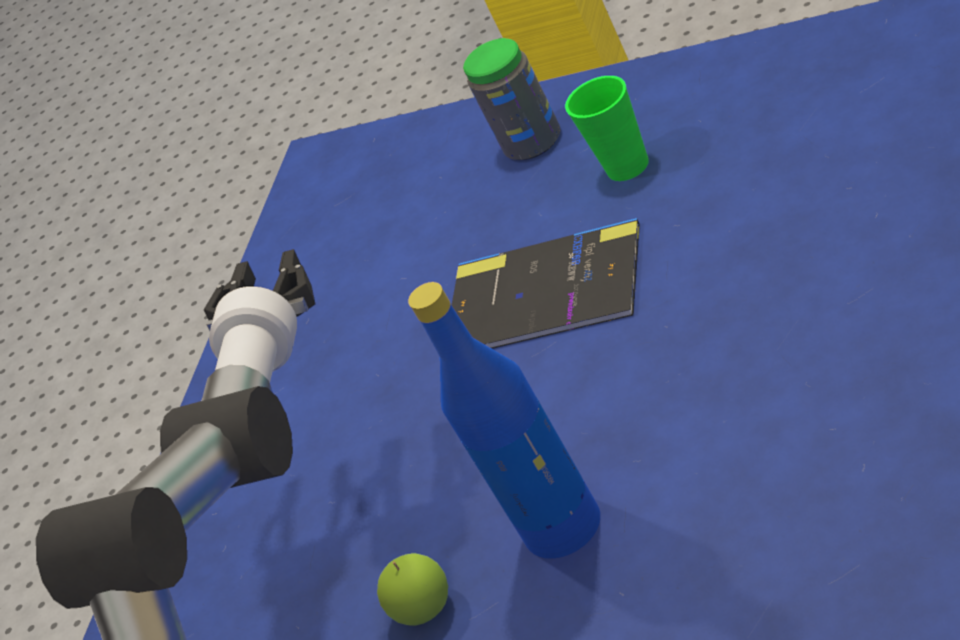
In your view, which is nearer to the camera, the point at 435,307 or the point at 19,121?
the point at 435,307

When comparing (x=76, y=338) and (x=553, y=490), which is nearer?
(x=553, y=490)

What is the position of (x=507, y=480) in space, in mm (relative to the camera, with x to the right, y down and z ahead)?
(24, 139, 1506)

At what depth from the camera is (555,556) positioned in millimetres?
1570

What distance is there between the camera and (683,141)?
194.6 centimetres

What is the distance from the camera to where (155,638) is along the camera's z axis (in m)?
1.32

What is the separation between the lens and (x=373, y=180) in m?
2.15

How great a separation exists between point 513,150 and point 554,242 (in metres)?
0.19

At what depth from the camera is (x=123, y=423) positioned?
11.714ft

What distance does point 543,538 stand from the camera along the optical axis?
155.4cm

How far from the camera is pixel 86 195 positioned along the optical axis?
434.2 centimetres

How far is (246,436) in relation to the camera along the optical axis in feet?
4.73

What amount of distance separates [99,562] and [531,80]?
90.2cm

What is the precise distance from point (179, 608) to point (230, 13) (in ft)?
10.64

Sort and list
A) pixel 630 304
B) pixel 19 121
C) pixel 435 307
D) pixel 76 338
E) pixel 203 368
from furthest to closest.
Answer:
pixel 19 121 > pixel 76 338 > pixel 203 368 > pixel 630 304 > pixel 435 307

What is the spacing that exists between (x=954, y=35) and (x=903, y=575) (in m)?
0.72

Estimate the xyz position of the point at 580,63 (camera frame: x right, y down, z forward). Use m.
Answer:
(0.172, -0.440, 2.982)
